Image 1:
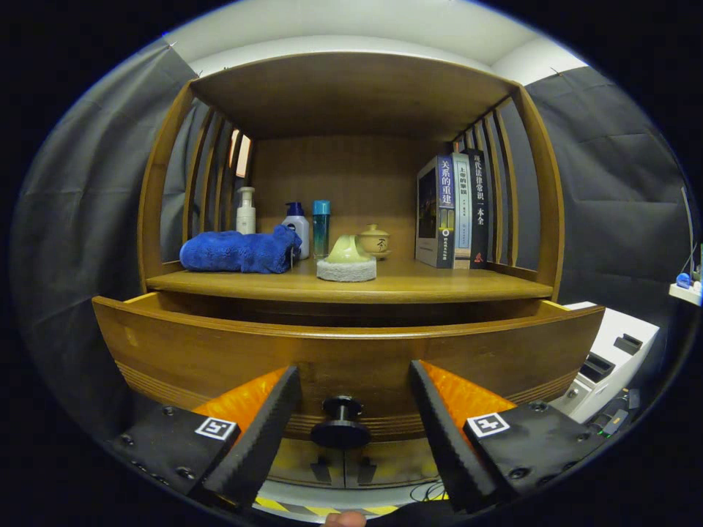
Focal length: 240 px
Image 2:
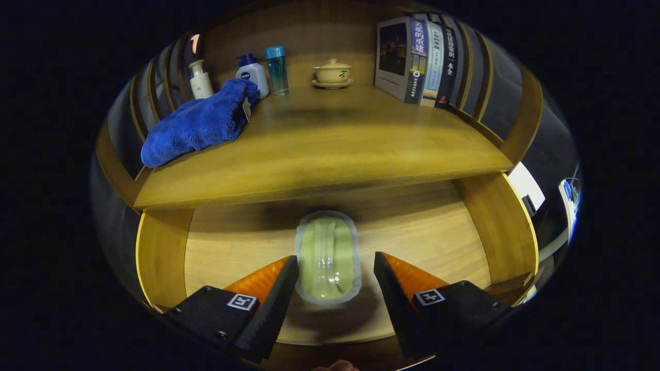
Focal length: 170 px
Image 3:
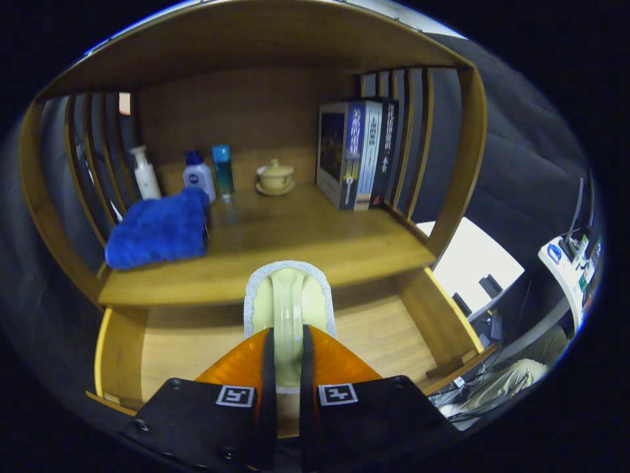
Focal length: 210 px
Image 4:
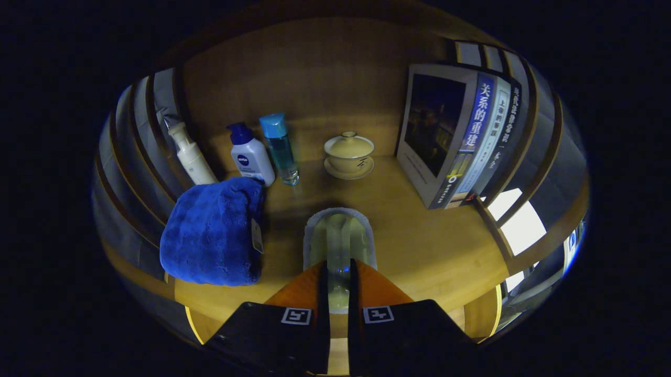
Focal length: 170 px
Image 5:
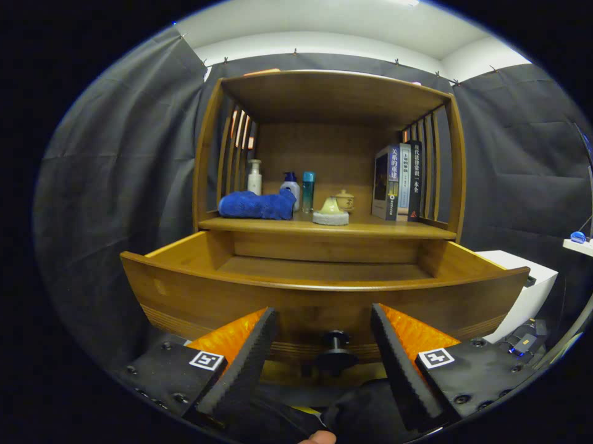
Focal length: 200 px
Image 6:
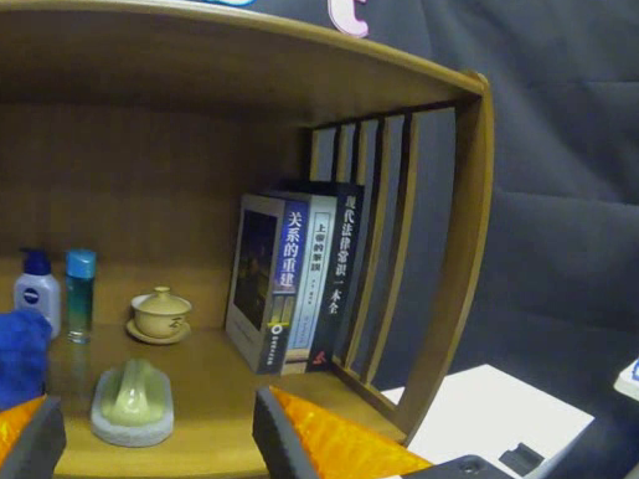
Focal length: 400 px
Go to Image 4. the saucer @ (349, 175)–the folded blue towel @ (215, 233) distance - 22.2 cm.
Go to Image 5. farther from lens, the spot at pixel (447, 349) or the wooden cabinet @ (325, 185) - The wooden cabinet @ (325, 185).
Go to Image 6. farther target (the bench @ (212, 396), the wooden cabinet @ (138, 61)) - The bench.
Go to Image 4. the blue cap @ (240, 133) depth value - 21.3 cm.
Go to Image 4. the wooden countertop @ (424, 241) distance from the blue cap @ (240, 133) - 31.6 cm.
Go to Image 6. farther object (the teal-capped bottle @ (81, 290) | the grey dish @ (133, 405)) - The teal-capped bottle.
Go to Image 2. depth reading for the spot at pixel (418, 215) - 20.4 cm.
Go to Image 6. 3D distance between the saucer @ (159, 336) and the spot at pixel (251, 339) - 12.5 cm.
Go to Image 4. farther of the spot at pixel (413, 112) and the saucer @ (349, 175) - The saucer @ (349, 175).
